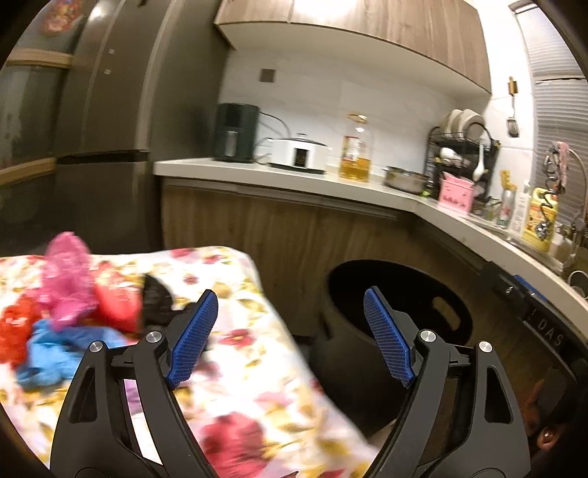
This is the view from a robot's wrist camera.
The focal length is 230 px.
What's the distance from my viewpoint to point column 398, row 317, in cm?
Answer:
8.6 centimetres.
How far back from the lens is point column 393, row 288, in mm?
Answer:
363 millimetres.
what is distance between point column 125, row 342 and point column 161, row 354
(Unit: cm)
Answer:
19.0 centimetres.
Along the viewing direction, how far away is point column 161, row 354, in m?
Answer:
0.065 metres.
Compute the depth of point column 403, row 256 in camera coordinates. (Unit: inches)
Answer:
30.9 inches.
